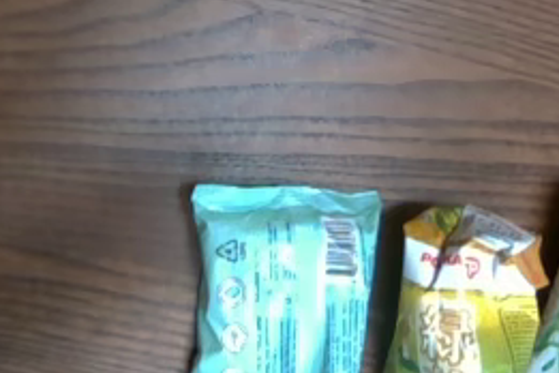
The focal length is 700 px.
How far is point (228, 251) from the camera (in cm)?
28.6
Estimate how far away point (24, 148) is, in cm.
29.1
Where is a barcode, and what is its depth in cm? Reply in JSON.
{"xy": [343, 239], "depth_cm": 29.5}
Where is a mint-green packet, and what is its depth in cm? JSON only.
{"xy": [285, 236], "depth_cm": 28.9}
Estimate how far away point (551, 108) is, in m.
0.336
